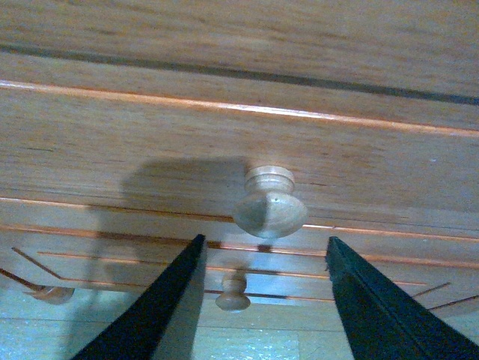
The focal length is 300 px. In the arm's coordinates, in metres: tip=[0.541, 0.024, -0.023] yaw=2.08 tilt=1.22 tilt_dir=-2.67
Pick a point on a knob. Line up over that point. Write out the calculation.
Knob: pixel (269, 205)
Going straight down, the gripper lands at: (265, 247)
Offset right in the image ≈ -0.001 m
Offset up in the image ≈ 0.004 m
Image right, in the arm's axes = (cos(yaw), sin(yaw)) = (cos(2.08), sin(2.08)) = (-0.487, 0.873)
Image up, in the arm's axes = (-sin(yaw), cos(yaw)) = (-0.873, -0.487)
Move = offset right · image right + offset up · image up = -0.001 · (-0.487, 0.873) + 0.004 · (-0.873, -0.487) = (-0.003, -0.003) m
New position = tip + move = (0.541, 0.024) + (-0.003, -0.003) = (0.538, 0.021) m
Length of the move = √((-0.003)² + (-0.003)²) = 0.004 m
Already lined up (within 0.02 m)? 0.004 < 0.02, so yes
